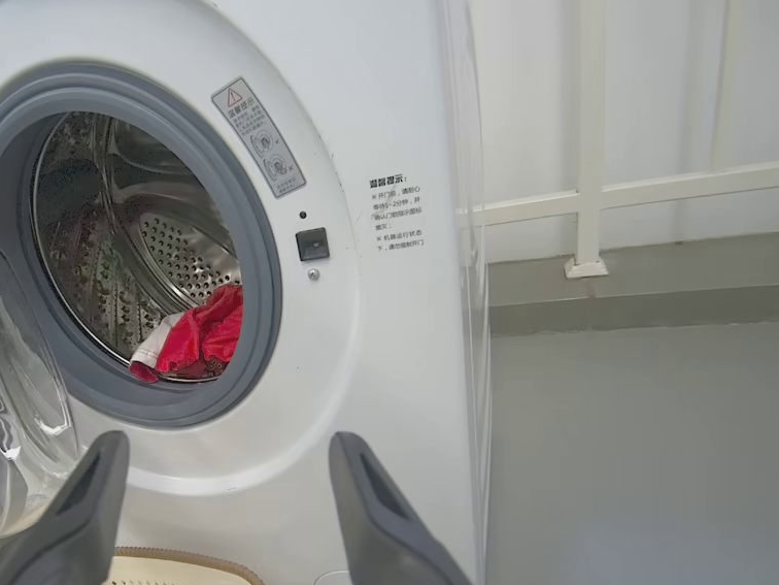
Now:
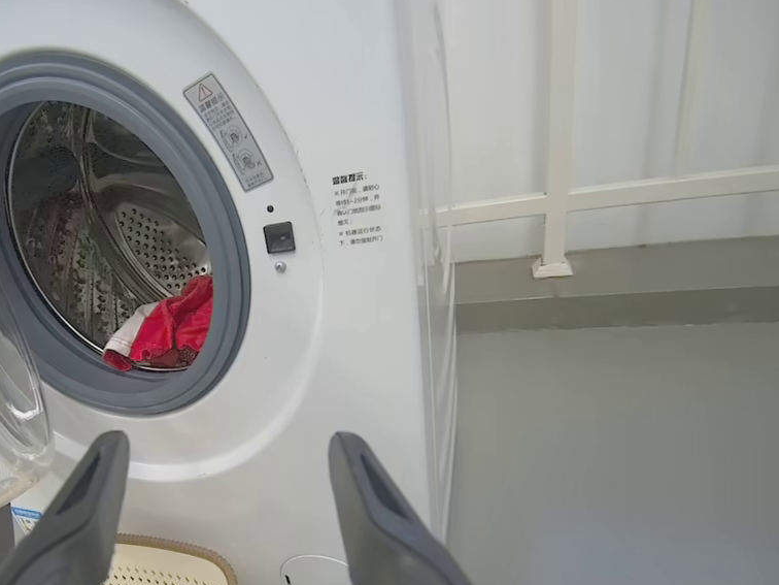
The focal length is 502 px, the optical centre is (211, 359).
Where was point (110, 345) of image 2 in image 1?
[136, 356]
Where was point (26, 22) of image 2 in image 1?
[51, 33]
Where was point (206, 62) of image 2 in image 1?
[236, 66]
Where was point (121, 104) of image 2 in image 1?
[147, 113]
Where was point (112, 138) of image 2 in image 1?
[135, 148]
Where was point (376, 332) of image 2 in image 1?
[416, 340]
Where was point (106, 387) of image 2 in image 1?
[133, 399]
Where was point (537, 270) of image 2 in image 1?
[570, 270]
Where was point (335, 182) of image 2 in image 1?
[372, 185]
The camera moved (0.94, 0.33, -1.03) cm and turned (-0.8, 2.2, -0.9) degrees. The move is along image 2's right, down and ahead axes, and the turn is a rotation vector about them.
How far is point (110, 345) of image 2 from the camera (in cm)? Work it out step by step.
In image 1: (136, 356)
Lens distortion: small
Corrected for the turn = (136, 356) rotated by (0.8, -2.2, 0.9) degrees = (116, 348)
Disparity in x = 116 - 110 = 6 px, too small to triangulate
Depth by eye ≈ 55.6 cm
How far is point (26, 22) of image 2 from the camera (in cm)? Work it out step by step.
In image 1: (51, 33)
Lens distortion: small
Corrected for the turn = (51, 33) rotated by (0.8, -2.2, 0.9) degrees = (33, 16)
Disparity in x = 33 - 26 = 7 px, too small to triangulate
Depth by eye ≈ 35.3 cm
